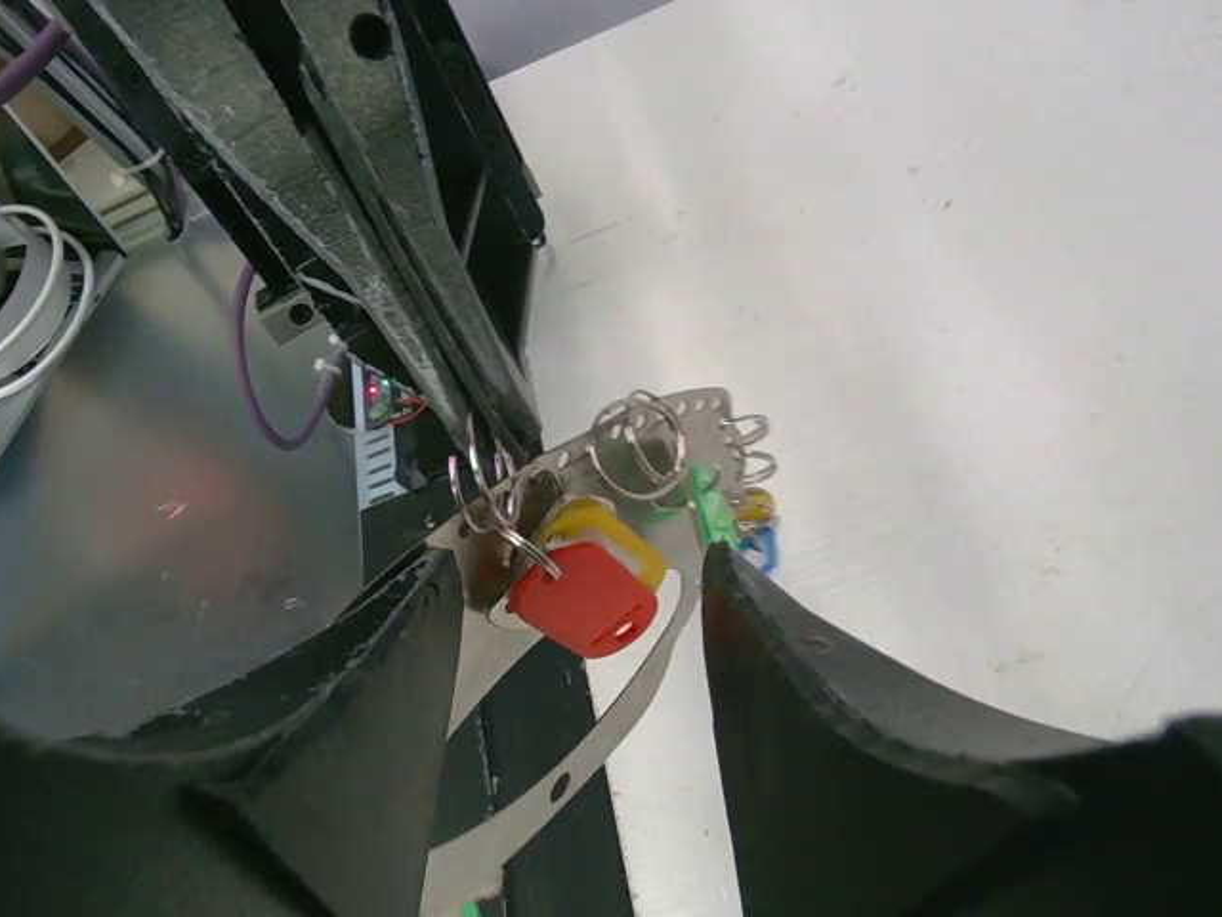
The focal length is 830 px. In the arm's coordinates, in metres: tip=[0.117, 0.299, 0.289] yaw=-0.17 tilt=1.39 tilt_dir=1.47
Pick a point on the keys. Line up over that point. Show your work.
Keys: at (589, 598)
Where the gripper would land: (580, 563)
Gap right in the image ~ 0.000 m
Gap up in the image ~ -0.005 m
Image right, in the arm's axes = (cos(yaw), sin(yaw)) = (cos(-0.17), sin(-0.17)) = (0.986, -0.169)
Image up, in the arm's axes = (-sin(yaw), cos(yaw)) = (0.169, 0.986)
Move = gap right * image right + gap up * image up = 0.000 * (0.986, -0.169) + (-0.005) * (0.169, 0.986) = (-0.001, -0.005) m
Target = tip + move = (0.117, 0.299) + (-0.001, -0.005) = (0.116, 0.294) m
Distance to move = sqrt((-0.001)**2 + (-0.005)**2) = 0.005 m
Lined up already (within 0.02 m)? 0.005 < 0.02, so yes
